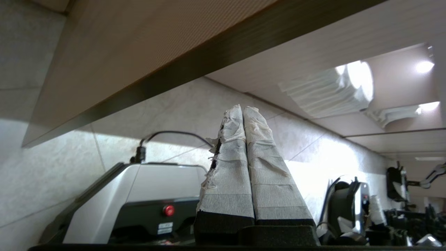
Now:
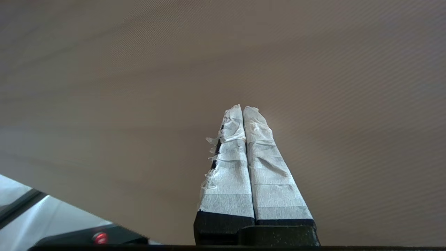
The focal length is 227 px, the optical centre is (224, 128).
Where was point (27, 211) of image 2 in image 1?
[117, 178]
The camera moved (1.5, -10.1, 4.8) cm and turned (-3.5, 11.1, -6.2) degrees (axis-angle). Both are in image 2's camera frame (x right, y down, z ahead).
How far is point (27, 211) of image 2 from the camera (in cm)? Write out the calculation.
Same point in image 1: (117, 178)
Lens distortion: small
Without the rotation = (117, 178) rotated by (3.5, -11.1, 6.2) degrees = (54, 153)
Parallax in y = 153 − 211 = -58 px
Pixels from centre = 153 − 128 = 25 px
Depth = (focal length × move down − pixels from centre × move ahead) / parallax = (227 × (-10.1) − 25 × 4.8) / (-58) = (-2292.7 − 120) / (-58) = -2412.7 / (-58) = 41.6 cm
